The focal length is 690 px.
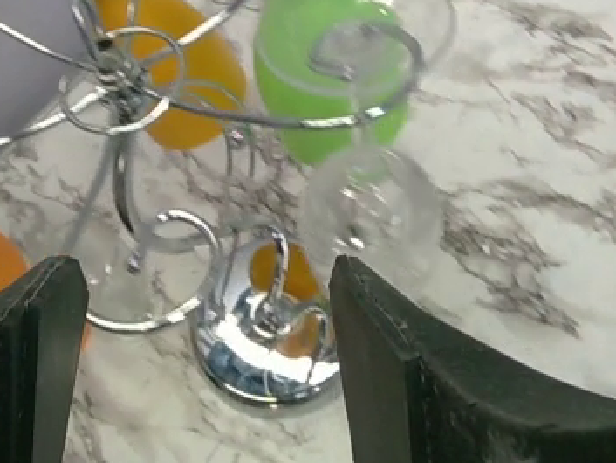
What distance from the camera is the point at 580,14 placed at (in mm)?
645

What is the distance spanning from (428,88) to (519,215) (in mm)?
150

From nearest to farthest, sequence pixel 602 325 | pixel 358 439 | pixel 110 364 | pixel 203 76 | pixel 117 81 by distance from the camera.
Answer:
1. pixel 358 439
2. pixel 117 81
3. pixel 203 76
4. pixel 602 325
5. pixel 110 364

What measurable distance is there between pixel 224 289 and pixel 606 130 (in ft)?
1.120

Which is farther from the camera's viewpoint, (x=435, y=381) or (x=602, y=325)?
(x=602, y=325)

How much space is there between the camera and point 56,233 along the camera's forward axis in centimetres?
64.6

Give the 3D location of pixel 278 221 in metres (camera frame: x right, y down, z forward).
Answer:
(-0.027, -0.010, 0.606)

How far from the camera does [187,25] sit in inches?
15.72

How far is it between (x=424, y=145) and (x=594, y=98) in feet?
0.478

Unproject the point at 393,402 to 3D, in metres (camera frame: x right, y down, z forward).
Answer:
(0.011, 0.022, 0.092)

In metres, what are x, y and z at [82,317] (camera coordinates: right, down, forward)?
(-0.048, 0.018, 0.141)

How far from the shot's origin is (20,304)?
0.107 metres

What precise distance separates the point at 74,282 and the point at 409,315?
0.218 feet

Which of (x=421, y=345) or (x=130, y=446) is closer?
(x=421, y=345)

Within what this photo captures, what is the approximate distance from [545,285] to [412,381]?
0.484m

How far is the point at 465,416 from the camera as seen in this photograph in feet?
0.222

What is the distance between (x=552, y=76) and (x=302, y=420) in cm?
36.6

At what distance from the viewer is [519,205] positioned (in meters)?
0.572

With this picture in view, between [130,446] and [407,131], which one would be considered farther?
[407,131]

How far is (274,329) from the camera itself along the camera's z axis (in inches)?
21.15

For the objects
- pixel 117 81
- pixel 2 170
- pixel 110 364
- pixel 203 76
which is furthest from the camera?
pixel 2 170

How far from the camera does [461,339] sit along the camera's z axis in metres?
0.099

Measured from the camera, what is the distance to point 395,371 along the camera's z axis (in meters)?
0.091
